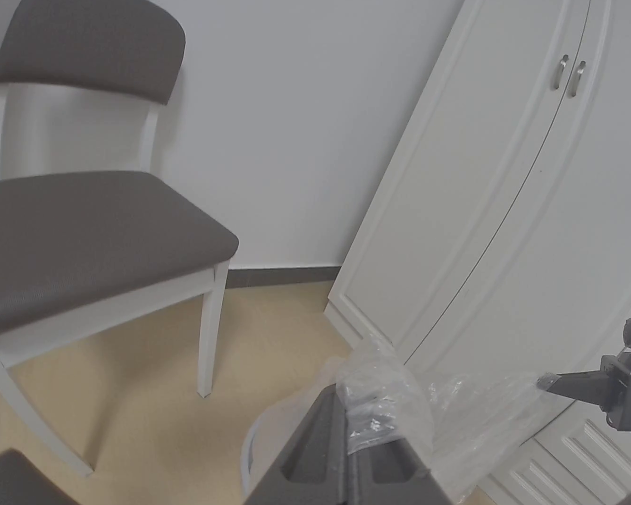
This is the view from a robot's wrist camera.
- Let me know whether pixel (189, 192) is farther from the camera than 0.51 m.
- Yes.
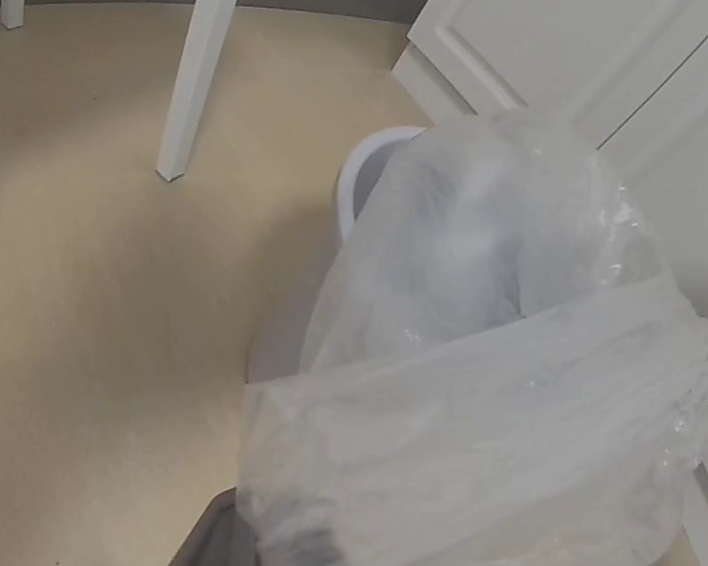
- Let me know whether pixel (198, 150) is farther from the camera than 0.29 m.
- Yes.
